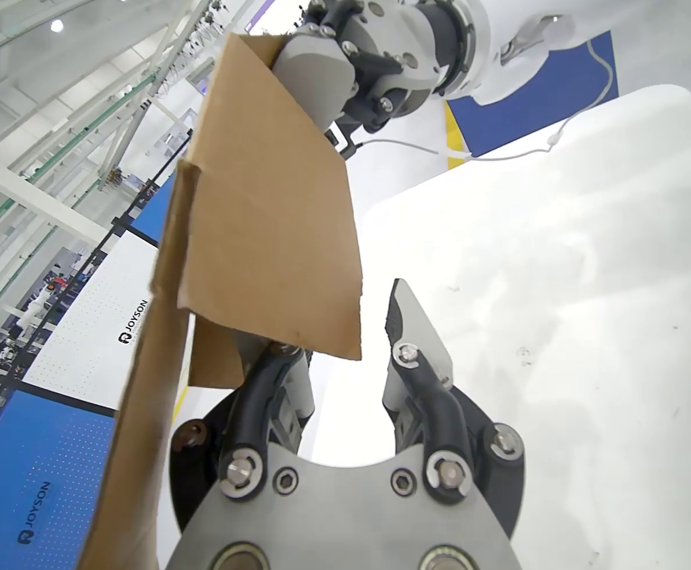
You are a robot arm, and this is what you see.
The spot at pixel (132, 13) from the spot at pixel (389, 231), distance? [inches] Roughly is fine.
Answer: 292 inches
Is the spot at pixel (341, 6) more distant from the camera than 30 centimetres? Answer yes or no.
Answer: No
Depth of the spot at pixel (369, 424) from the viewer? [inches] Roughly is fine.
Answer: Close to 16 inches.
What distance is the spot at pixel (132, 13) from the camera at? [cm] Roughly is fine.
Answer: 455 centimetres from the camera.
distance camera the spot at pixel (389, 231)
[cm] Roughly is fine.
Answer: The camera is 61 centimetres from the spot at pixel (389, 231).
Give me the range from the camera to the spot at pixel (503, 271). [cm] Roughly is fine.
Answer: That's 39 centimetres.
